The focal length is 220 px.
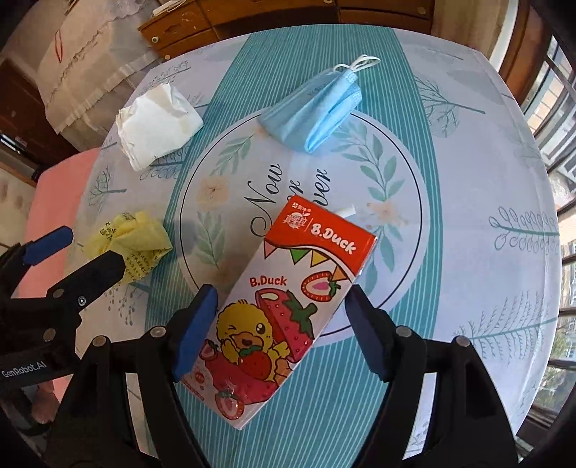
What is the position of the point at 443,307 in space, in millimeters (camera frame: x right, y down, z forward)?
(118, 59, 122)

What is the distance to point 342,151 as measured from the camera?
17.4cm

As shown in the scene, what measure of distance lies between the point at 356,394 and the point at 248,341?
9.5cm

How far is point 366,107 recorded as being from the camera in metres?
0.181

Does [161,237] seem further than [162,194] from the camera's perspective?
No

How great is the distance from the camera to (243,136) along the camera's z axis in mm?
204

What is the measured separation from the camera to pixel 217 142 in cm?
21.0

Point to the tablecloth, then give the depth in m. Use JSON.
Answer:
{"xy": [468, 202], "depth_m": 0.135}

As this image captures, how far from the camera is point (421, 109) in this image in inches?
6.58

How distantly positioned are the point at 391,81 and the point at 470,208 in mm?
159

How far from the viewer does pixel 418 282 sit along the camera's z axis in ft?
0.435

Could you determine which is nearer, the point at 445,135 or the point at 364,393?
the point at 364,393

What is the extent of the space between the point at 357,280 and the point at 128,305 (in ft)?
0.737

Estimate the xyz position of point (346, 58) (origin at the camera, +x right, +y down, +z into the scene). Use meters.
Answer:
(0.080, -0.209, 0.209)

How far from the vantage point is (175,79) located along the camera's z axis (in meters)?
0.289

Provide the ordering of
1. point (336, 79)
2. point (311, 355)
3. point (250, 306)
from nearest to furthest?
1. point (250, 306)
2. point (311, 355)
3. point (336, 79)

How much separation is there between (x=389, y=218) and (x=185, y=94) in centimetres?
30.7

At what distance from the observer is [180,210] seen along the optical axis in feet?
0.646
